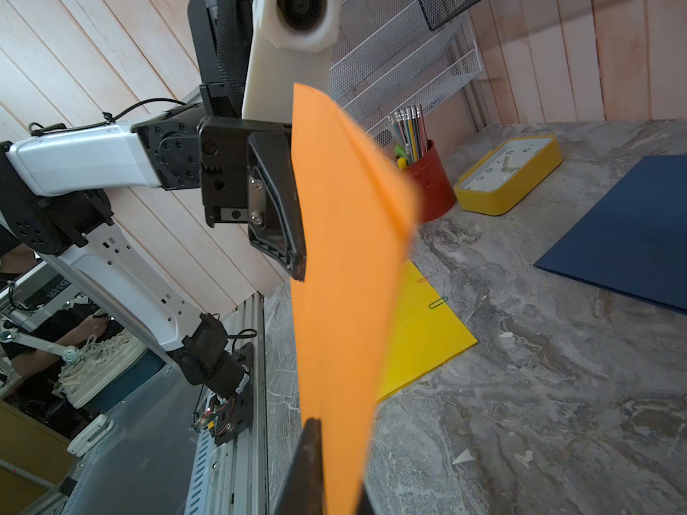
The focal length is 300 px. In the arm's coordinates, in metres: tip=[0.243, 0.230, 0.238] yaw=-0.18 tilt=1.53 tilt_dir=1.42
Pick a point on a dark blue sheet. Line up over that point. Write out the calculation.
Dark blue sheet: at (670, 242)
Spot straight below the gripper: below the picture
Error right in the picture ≈ 0.268 m
Error up in the picture ≈ 0.218 m
Picture right, in the arm's axes = (cos(yaw), sin(yaw)) = (cos(-0.18), sin(-0.18)) = (0.984, -0.179)
Picture up, in the arm's axes = (-sin(yaw), cos(yaw)) = (0.179, 0.984)
Move = error right × picture right + error up × picture up = 0.268 × (0.984, -0.179) + 0.218 × (0.179, 0.984) = (0.303, 0.167) m
New position = tip + move = (0.243, 0.230) + (0.303, 0.167) = (0.546, 0.397) m
Length of the move = √(0.303² + 0.167²) = 0.346 m
Lined up already (within 0.02 m)? 0.346 ≥ 0.02, so no
